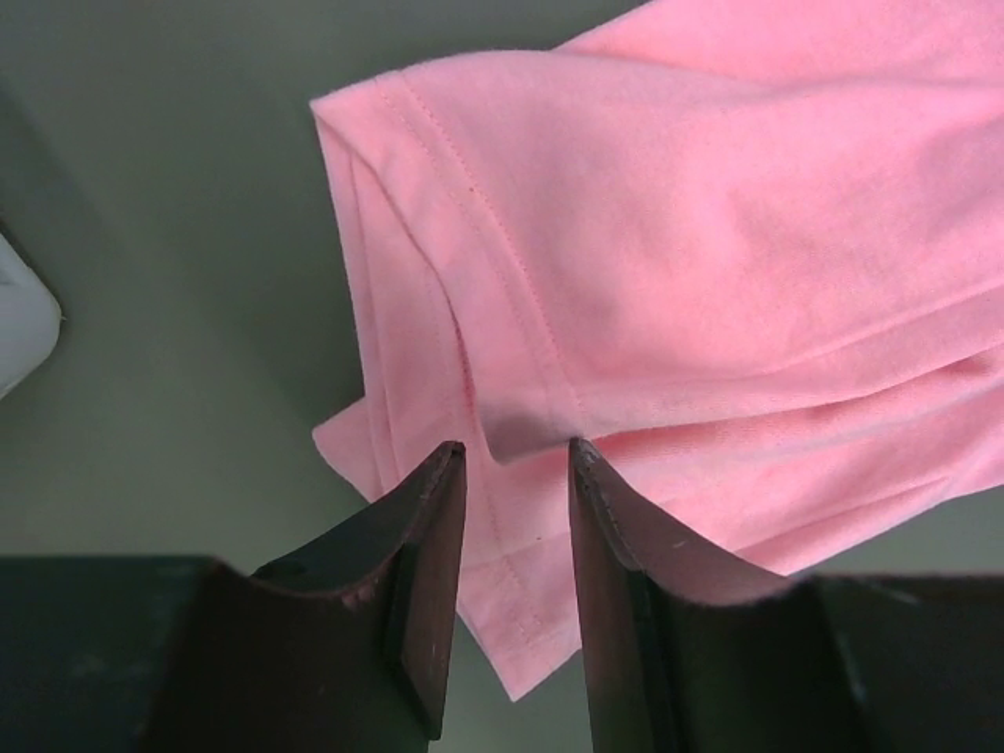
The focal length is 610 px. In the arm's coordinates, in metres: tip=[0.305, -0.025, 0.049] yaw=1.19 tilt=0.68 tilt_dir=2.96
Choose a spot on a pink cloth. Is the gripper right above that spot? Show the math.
Pink cloth: pixel (695, 239)
Going straight down, the gripper lands at: (525, 433)
Error right in the picture: about 0.043 m
Error up in the picture: about 0.052 m
Picture right, in the arm's axes = (cos(yaw), sin(yaw)) = (cos(1.19), sin(1.19)) = (0.372, 0.928)
Picture up, in the arm's axes = (-sin(yaw), cos(yaw)) = (-0.928, 0.372)
Move = error right * picture right + error up * picture up = 0.043 * (0.372, 0.928) + 0.052 * (-0.928, 0.372) = (-0.032, 0.059) m
Goal = tip + move = (0.305, -0.025) + (-0.032, 0.059) = (0.273, 0.034) m
Distance to move = sqrt((-0.032)^2 + 0.059^2) = 0.067 m
Lined up (within 0.02 m)? 0.067 >= 0.02, so no
